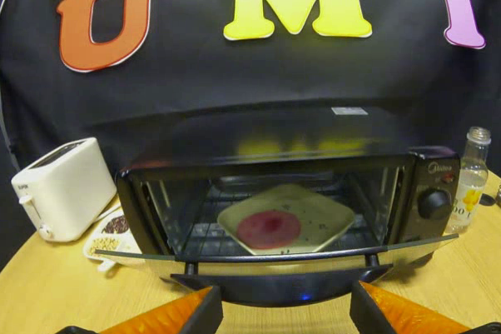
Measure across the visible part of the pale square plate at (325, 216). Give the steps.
True size: about 17.7 cm
Edges: (217, 221), (355, 215)
Size in the image = sqrt((355 - 217)^2 + (221 - 215)^2) = 138 px
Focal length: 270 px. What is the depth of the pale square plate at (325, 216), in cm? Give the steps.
Distance from the camera = focal length * true size / size in the image = 270 * 17.7 / 138 = 34.6 cm
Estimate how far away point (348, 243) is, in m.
0.293
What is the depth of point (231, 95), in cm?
51.0
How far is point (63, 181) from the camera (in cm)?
32.6
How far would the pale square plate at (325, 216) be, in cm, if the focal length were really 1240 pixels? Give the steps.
Distance from the camera = focal length * true size / size in the image = 1240 * 17.7 / 138 = 159.0 cm
